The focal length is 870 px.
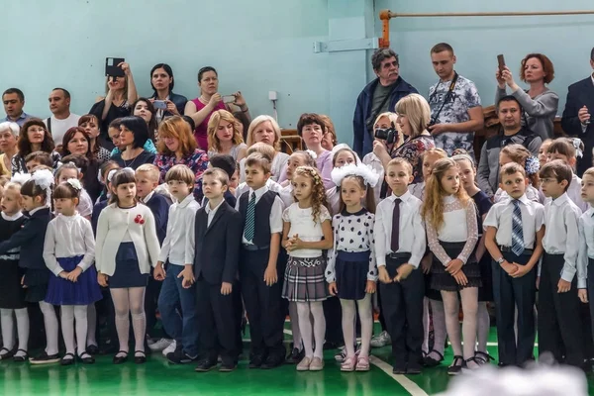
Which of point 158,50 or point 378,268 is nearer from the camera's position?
point 378,268

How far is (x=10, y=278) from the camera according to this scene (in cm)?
656

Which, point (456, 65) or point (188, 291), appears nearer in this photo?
point (188, 291)

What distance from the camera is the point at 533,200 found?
19.0 feet

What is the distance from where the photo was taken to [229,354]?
6070 millimetres

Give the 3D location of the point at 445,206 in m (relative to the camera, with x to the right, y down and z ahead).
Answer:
(0.97, 0.06, 5.73)

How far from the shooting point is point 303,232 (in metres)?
5.97

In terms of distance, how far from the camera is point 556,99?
24.5 ft

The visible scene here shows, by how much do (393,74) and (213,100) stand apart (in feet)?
6.18

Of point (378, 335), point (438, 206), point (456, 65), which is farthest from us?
point (456, 65)

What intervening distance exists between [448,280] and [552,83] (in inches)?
131

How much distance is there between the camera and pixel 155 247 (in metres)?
6.46

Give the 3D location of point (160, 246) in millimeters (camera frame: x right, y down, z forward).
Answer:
(-1036, 365, 6641)

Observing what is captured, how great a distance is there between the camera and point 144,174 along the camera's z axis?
6.68 metres

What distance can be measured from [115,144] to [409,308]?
3.34 metres

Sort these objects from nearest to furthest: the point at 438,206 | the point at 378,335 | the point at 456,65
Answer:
the point at 438,206 → the point at 378,335 → the point at 456,65

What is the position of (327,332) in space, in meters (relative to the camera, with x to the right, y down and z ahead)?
(0.23, 1.00, 6.54)

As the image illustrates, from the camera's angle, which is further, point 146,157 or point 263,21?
point 263,21

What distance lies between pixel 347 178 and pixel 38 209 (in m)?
2.41

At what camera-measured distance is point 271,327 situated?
6117mm

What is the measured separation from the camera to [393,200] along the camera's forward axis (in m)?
5.84

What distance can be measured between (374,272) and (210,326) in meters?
1.23

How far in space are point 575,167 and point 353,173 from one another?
6.59 ft
